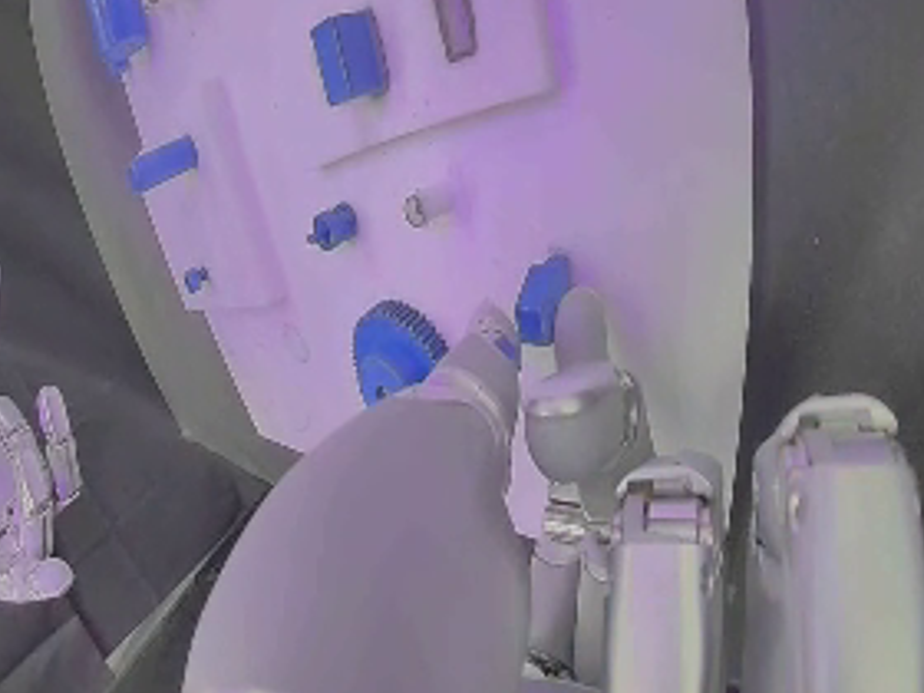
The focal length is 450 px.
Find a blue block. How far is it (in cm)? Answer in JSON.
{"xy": [348, 47], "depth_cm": 11.6}
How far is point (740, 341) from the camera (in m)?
0.121
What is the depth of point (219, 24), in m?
0.163
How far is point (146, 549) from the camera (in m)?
0.965
